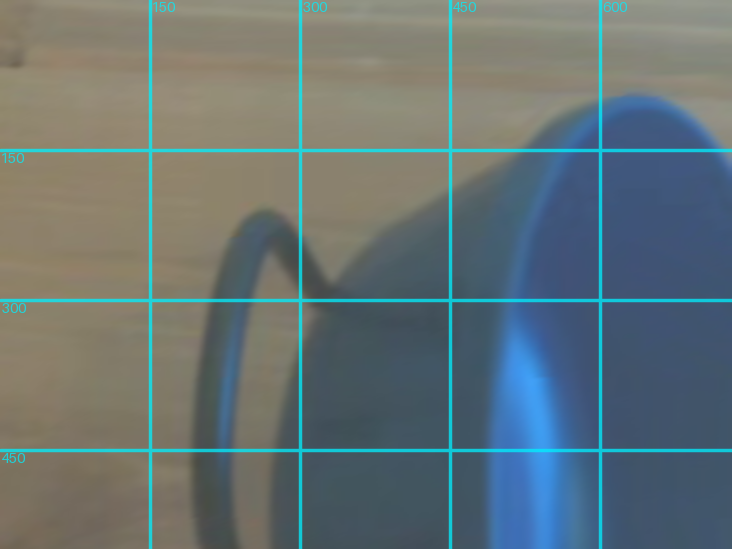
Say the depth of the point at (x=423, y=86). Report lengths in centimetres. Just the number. 31.5
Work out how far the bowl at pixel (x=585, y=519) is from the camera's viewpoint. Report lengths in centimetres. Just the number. 27.3
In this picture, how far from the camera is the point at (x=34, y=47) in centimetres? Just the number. 33.0
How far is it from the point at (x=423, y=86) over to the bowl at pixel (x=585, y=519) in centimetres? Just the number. 10.7
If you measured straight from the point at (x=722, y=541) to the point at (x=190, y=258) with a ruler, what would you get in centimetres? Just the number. 12.9
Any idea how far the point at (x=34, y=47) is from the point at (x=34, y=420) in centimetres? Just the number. 9.5
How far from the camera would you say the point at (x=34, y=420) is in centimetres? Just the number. 29.2
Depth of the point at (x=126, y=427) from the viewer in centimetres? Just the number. 29.0
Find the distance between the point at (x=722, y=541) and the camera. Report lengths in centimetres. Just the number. 26.4
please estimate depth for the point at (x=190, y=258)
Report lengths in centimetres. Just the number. 30.4
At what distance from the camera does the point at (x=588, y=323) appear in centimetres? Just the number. 27.3
